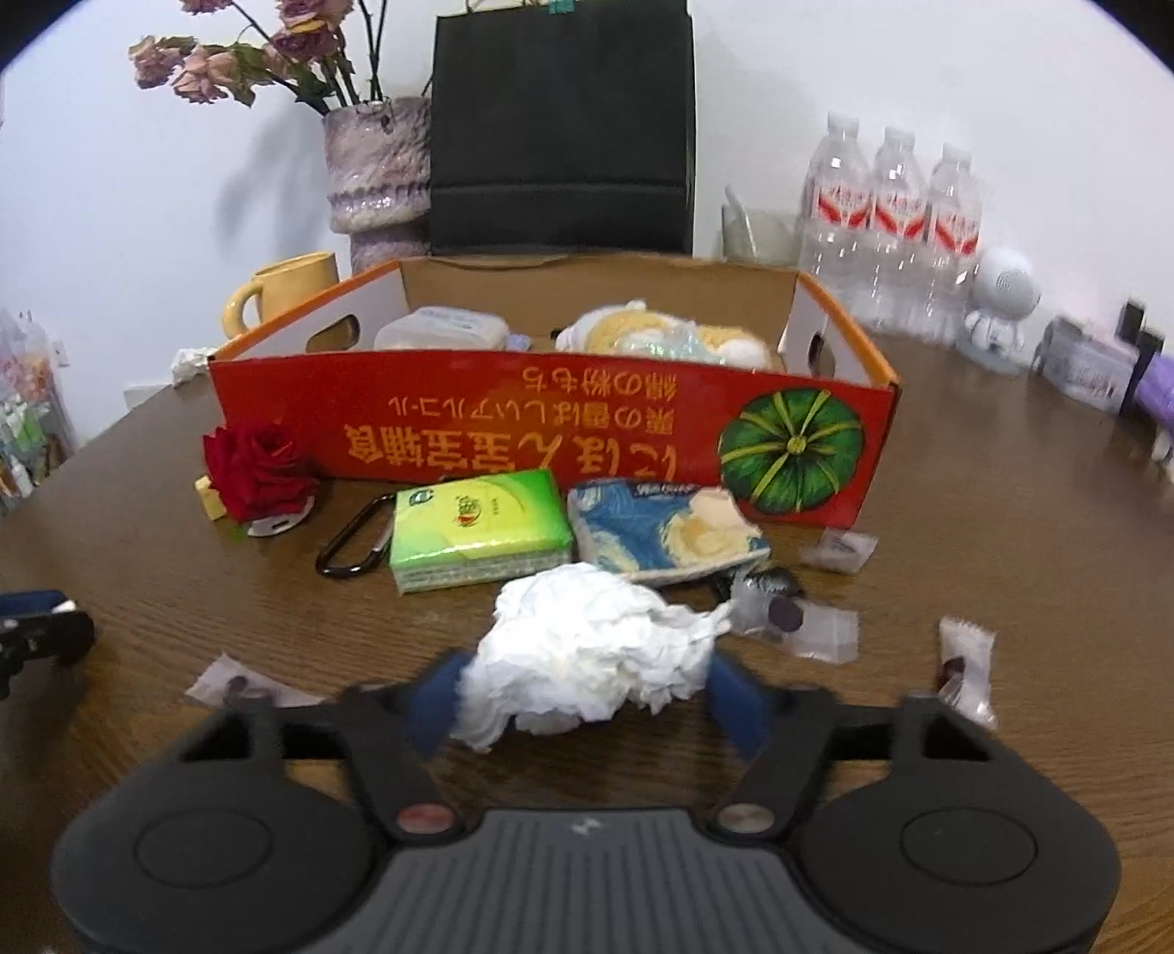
> A rope from the camera is just long enough to reach the blue pouch at [661, 529]. Would it reach the crumpled white tissue at [588, 654] too? Format: JSON
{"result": "yes"}
> Which way would you flick the blue pouch at [661, 529], right or left from the camera's view, to widen its gap to the green tissue pack at [478, 529]? Format: JSON
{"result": "right"}
